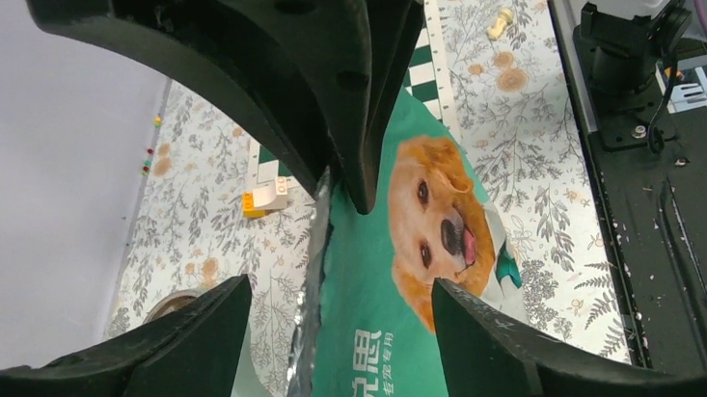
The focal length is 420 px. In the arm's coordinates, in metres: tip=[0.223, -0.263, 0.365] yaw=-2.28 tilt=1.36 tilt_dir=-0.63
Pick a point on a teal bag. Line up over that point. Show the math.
Teal bag: at (429, 235)
Where the gripper would land: (339, 287)
Error right in the picture ≈ 0.021 m
Error up in the picture ≈ 0.055 m
Picture right, in the arm's axes = (cos(yaw), sin(yaw)) = (cos(-2.28), sin(-2.28)) = (-0.651, -0.759)
Picture up, in the arm's axes = (-sin(yaw), cos(yaw)) = (0.759, -0.651)
Move = error right × picture right + error up × picture up = 0.021 × (-0.651, -0.759) + 0.055 × (0.759, -0.651) = (0.028, -0.052) m
Goal = tip + move = (0.223, -0.263) + (0.028, -0.052) = (0.251, -0.315) m
Length of the move = √(0.028² + (-0.052)²) = 0.059 m
Lined up before the move (within 0.02 m)? 0.059 ≥ 0.02, so no
